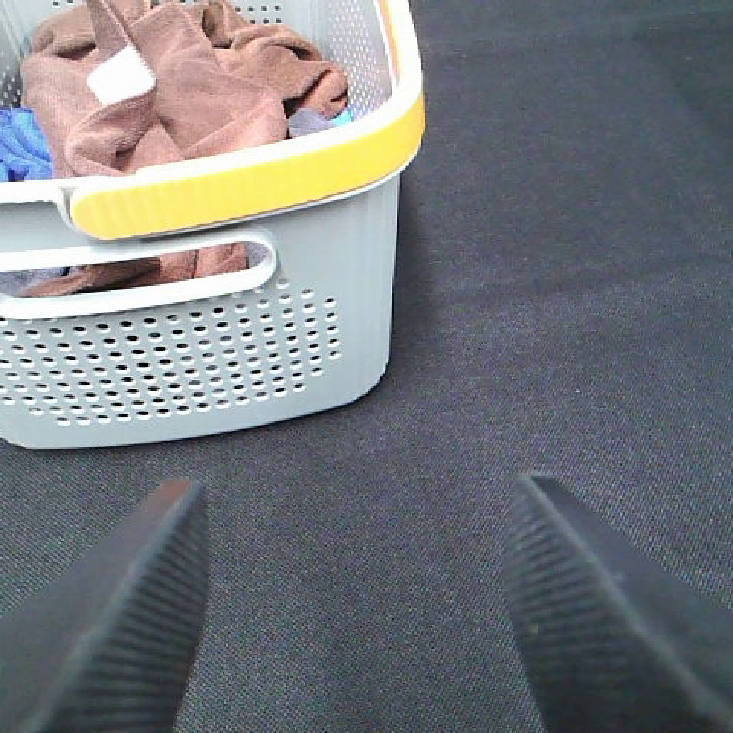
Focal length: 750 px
Which way must the camera pan, left or right, for the grey cloth at [619, 324] to arrive at the middle of the frame?
A) left
B) right
B) right
Is the grey cloth at [619, 324] farther from the right or left edge of the photo?
A) right
B) left
B) left
